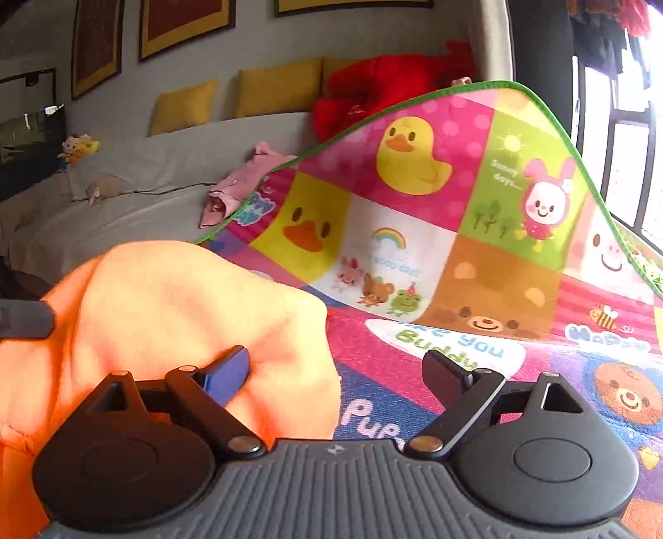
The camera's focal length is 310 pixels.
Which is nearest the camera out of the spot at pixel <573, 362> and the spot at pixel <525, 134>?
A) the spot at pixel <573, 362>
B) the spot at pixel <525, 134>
A)
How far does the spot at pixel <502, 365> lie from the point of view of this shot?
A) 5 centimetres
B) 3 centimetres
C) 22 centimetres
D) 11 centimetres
C)
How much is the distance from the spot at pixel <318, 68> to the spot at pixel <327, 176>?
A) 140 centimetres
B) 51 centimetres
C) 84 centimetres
C)
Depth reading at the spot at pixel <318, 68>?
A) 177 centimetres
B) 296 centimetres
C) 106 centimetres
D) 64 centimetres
C)
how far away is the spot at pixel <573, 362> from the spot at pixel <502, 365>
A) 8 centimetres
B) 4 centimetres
A)
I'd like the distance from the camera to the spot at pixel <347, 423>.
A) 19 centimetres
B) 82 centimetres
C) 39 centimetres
A)
